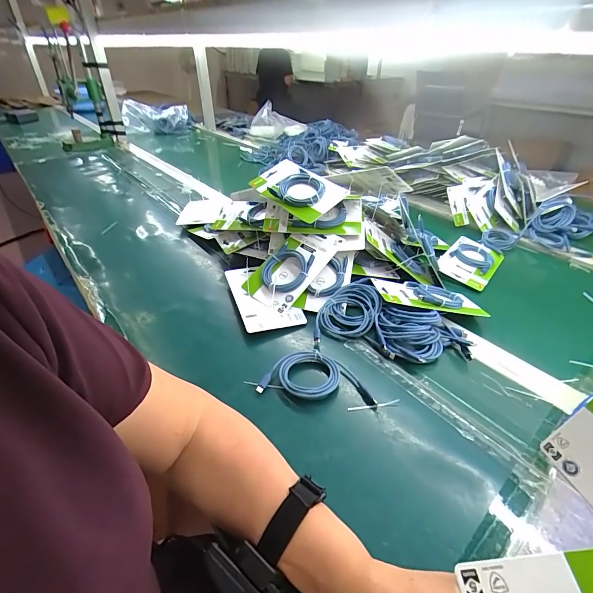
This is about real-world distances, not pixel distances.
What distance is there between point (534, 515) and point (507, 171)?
83.7 centimetres

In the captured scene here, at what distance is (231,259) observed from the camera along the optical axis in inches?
28.85

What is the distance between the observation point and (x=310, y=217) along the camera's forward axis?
23.35 inches

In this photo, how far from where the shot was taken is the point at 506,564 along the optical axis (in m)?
0.230

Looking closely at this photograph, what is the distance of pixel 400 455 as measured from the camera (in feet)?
1.288

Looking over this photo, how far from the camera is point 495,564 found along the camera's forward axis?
23.2cm

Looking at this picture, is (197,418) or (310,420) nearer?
(197,418)

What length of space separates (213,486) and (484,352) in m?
0.404

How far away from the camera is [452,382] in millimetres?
482

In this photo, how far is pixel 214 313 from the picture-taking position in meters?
0.594

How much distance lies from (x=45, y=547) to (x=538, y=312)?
0.695 meters

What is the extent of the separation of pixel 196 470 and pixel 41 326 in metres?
0.194

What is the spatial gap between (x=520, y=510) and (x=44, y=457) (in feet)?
1.348

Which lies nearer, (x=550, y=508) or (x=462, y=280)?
(x=550, y=508)

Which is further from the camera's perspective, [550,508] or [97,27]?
[97,27]

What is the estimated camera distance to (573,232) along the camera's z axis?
80.0cm

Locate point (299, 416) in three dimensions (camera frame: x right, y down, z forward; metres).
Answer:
(0.003, 0.148, 0.434)

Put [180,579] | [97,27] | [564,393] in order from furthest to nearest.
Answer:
[97,27], [564,393], [180,579]

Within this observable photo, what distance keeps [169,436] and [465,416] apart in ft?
1.132

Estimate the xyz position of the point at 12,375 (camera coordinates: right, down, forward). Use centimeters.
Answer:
(-14.5, 4.0, 17.8)

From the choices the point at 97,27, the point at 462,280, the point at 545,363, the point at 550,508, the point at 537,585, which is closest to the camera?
the point at 537,585

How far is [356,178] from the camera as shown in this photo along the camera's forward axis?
0.658 metres

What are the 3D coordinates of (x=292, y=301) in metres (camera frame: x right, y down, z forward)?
(-0.007, 0.008, 0.584)
